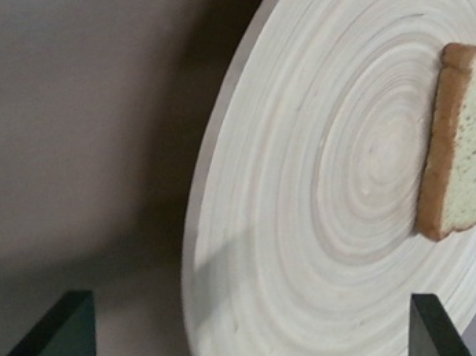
[request] Is the tool tip left of the plate at column 325, row 221? Return a boolean.
[reply] True
[request] Guess how far the plate at column 325, row 221 is from the lens. Use cm.
[reply] Approx. 25.8 centimeters
